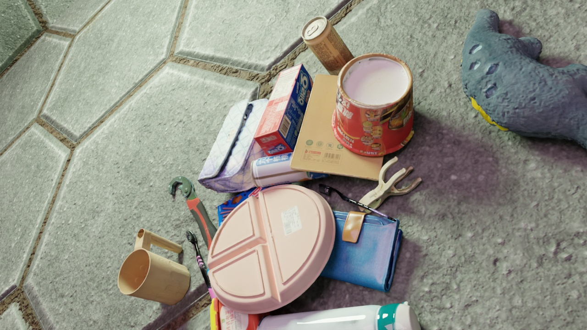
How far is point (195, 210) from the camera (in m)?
0.868
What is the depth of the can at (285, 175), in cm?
73.4
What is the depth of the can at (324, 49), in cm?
80.3
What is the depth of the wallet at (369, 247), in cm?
62.9
